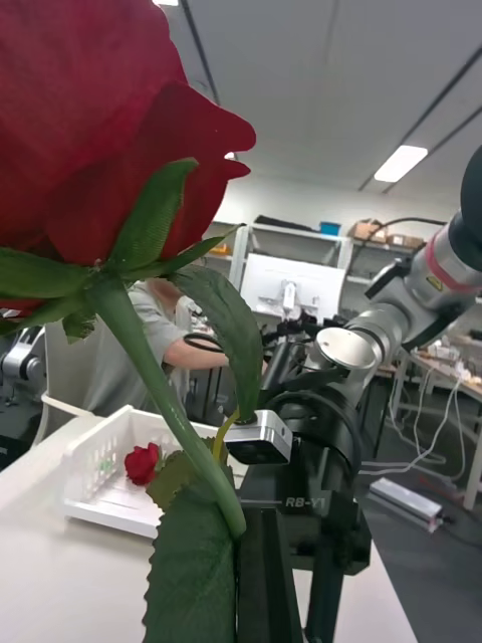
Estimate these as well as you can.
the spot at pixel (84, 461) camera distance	0.70 m
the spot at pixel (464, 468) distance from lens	2.90 m
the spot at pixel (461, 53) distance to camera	2.66 m
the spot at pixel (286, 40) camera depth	2.78 m
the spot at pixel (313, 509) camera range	0.27 m
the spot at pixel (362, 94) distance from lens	3.31 m
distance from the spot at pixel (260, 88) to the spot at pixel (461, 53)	1.57 m
